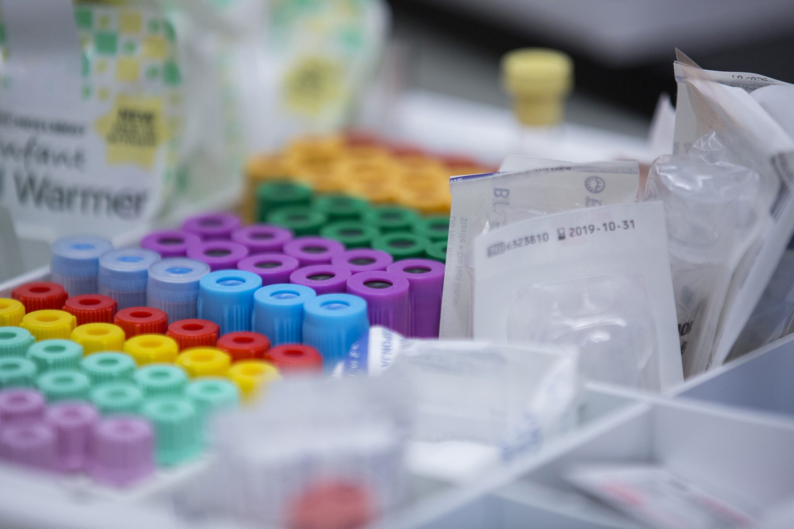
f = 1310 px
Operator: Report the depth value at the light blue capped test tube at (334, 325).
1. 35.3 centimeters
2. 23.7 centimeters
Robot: 1
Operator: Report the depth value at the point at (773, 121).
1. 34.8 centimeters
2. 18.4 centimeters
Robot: 1
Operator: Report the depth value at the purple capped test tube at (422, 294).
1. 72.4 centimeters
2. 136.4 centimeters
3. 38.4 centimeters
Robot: 3
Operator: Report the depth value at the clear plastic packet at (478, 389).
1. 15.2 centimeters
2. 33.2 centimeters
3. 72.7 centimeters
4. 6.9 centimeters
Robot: 2
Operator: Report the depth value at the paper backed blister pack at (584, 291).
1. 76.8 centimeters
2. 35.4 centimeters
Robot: 2
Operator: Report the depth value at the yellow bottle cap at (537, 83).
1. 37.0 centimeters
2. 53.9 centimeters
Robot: 2
